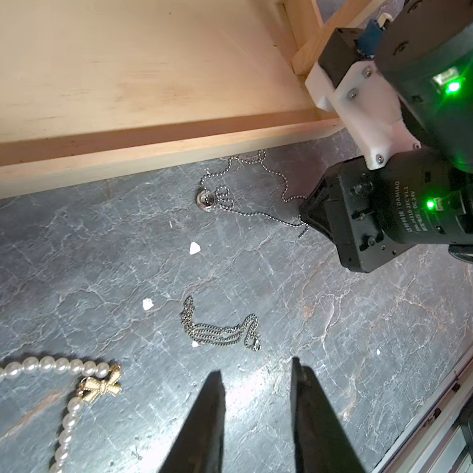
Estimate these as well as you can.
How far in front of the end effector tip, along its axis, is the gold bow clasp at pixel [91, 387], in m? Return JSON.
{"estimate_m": 0.058}
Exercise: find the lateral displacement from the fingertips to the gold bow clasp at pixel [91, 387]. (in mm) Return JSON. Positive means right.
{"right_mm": -98}
